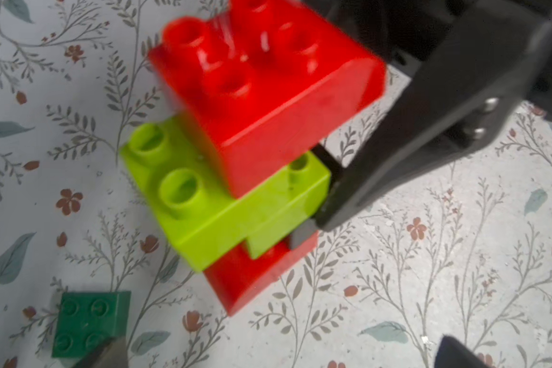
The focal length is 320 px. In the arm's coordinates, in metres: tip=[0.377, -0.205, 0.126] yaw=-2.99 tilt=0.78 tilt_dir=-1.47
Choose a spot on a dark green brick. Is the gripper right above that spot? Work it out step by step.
Dark green brick: pixel (91, 324)
Where the gripper would land: (268, 314)
Offset right in the picture ~ -0.097 m
Offset up in the picture ~ -0.002 m
Picture right, in the arm's axes = (cos(yaw), sin(yaw)) = (cos(-2.99), sin(-2.99)) = (-0.989, -0.151)
Picture up, in the arm's axes = (-sin(yaw), cos(yaw)) = (0.151, -0.989)
Move = offset right * picture right + offset up * picture up = -0.097 * (-0.989, -0.151) + (-0.002) * (0.151, -0.989) = (0.096, 0.017) m
Target = tip + move = (0.377, -0.205) + (0.096, 0.017) = (0.473, -0.188) m
Length of the move = sqrt(0.096**2 + 0.017**2) = 0.097 m
Lined up (within 0.02 m)? 0.097 >= 0.02, so no
